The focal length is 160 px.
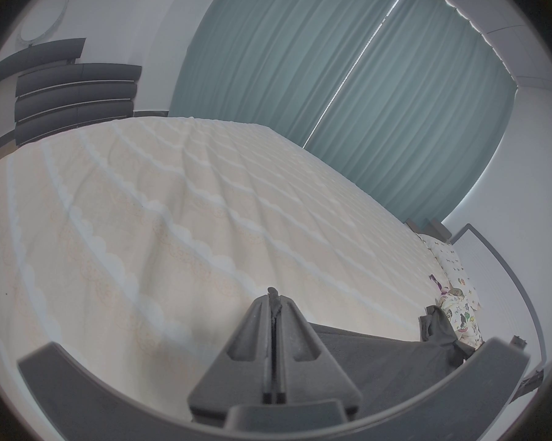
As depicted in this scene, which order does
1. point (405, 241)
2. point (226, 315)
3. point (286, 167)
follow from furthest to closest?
point (405, 241)
point (286, 167)
point (226, 315)

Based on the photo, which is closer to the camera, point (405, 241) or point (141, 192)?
point (141, 192)

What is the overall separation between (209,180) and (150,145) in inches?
6.21

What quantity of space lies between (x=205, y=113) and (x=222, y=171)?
1.777m

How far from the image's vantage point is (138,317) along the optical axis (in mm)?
82

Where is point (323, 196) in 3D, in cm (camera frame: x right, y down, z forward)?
(14.0, -7.1, 46.1)

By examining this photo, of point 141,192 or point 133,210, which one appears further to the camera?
point 141,192

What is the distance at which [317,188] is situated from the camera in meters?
0.491

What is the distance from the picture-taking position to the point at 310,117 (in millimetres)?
1258

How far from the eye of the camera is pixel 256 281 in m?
0.160

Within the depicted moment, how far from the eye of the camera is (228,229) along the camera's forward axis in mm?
191

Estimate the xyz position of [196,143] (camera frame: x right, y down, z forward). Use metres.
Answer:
(-0.186, -0.179, 0.325)

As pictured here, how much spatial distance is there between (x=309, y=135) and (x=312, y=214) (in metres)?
1.278

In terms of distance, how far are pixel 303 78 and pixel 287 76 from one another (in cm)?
14.5

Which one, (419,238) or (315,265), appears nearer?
(315,265)

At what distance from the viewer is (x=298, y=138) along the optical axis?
4.527 ft

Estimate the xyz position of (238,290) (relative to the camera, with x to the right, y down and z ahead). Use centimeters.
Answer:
(-3.6, 6.7, 14.4)

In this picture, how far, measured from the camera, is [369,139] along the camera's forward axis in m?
1.183

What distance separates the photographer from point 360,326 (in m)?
0.180

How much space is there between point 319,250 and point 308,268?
52mm

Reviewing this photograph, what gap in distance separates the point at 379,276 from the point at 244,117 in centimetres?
170.7

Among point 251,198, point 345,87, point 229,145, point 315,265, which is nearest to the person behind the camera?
point 315,265

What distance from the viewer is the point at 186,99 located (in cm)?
141.6
